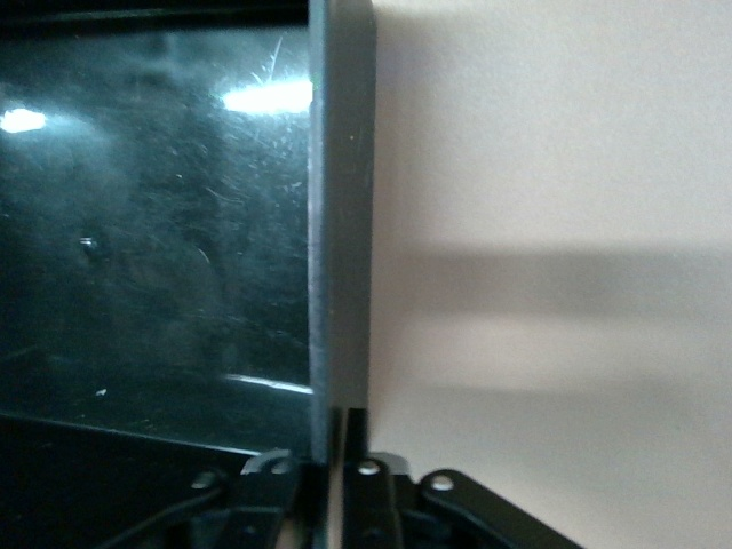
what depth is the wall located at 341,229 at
around 12.5 cm
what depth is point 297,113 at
around 19.5 cm
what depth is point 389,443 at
around 22.2 cm
